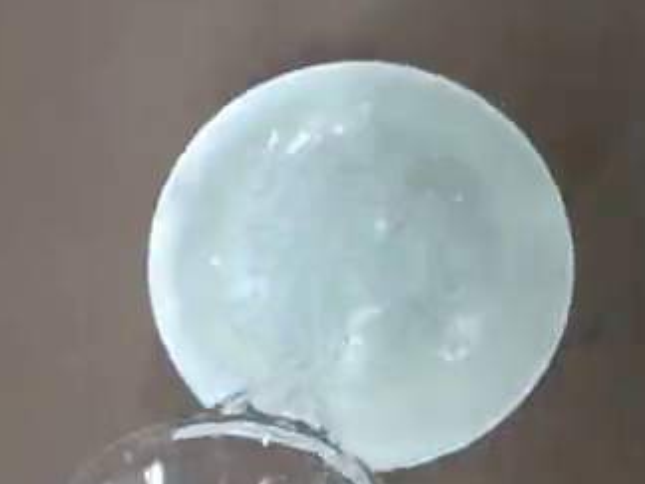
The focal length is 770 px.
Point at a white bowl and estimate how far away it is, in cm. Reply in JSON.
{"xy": [361, 269], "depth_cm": 23.2}
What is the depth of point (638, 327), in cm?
25.7
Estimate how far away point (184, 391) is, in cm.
28.4
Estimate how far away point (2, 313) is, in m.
0.285
